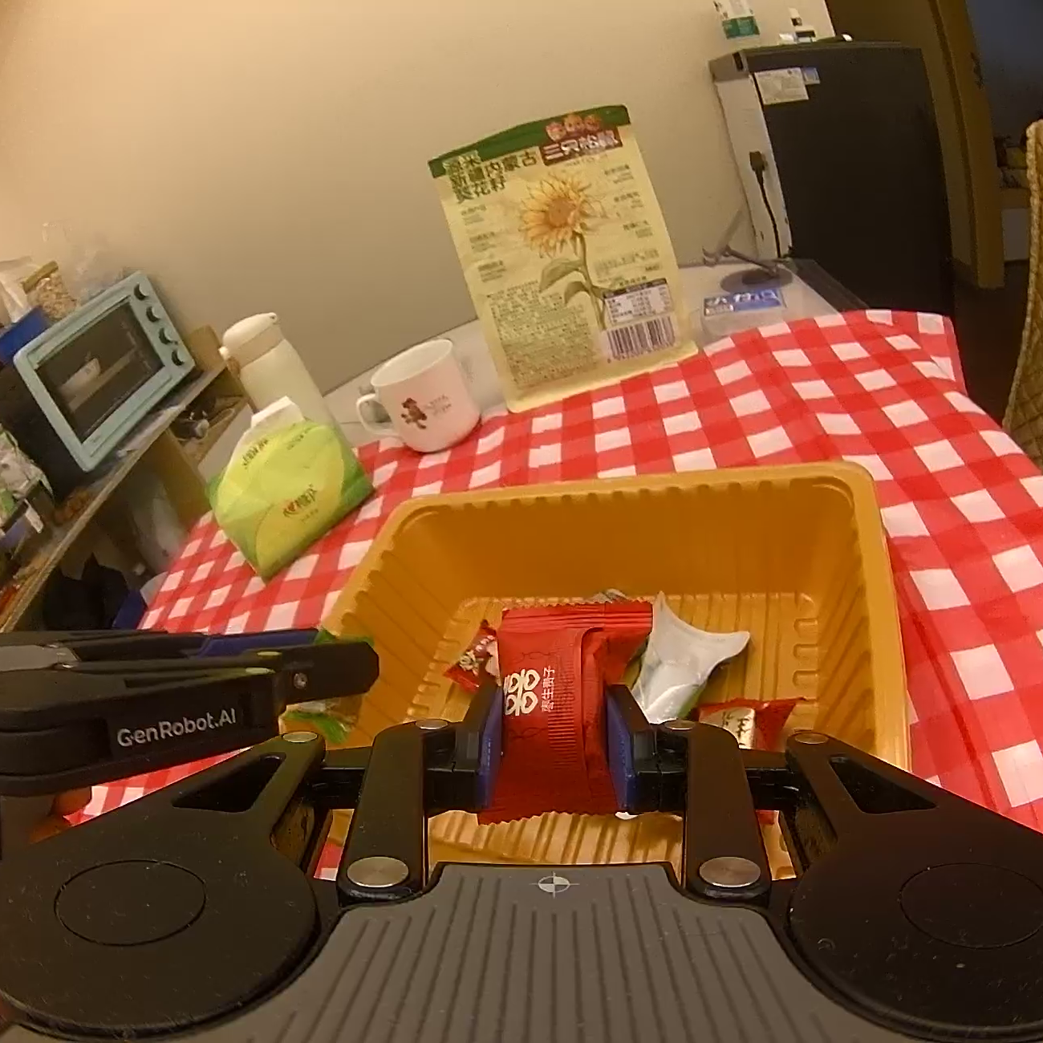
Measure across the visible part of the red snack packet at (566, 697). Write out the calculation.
True size: about 5.2 cm
Opposite edges: (556, 811), (576, 604)
Size in the image = sqrt((576 - 556)^2 + (811 - 604)^2) = 208 px
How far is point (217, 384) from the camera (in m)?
1.24
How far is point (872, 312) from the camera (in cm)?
48.0
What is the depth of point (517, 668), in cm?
14.2
